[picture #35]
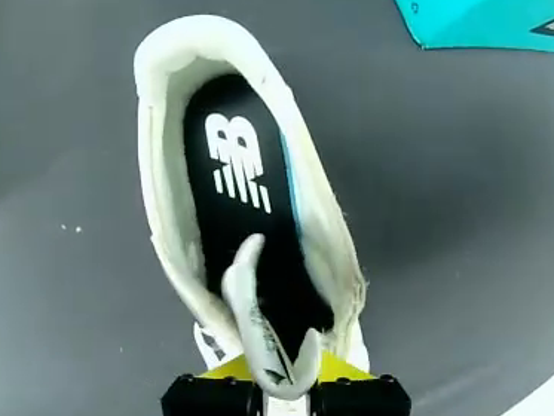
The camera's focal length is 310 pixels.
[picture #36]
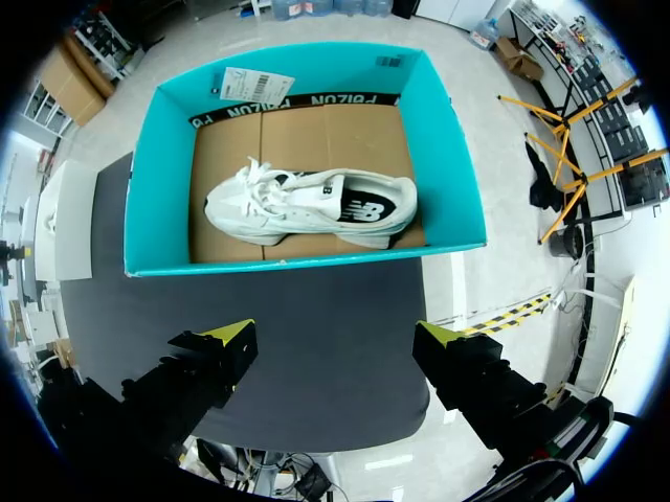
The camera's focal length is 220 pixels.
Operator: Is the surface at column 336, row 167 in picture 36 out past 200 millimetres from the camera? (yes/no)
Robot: Yes.
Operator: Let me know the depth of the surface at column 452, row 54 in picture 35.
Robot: Approx. 216 millimetres.
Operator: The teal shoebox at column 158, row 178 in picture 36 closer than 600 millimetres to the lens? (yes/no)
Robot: Yes.
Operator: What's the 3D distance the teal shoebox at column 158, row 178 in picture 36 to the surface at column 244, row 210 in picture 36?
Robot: Approx. 159 millimetres.
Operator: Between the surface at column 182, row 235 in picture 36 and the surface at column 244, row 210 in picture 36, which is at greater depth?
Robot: The surface at column 182, row 235 in picture 36.
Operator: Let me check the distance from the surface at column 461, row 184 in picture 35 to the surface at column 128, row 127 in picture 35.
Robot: Approx. 256 millimetres.
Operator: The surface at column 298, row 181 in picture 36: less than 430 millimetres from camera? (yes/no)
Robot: Yes.
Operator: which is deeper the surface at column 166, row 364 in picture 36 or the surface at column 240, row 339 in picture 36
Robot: The surface at column 240, row 339 in picture 36.
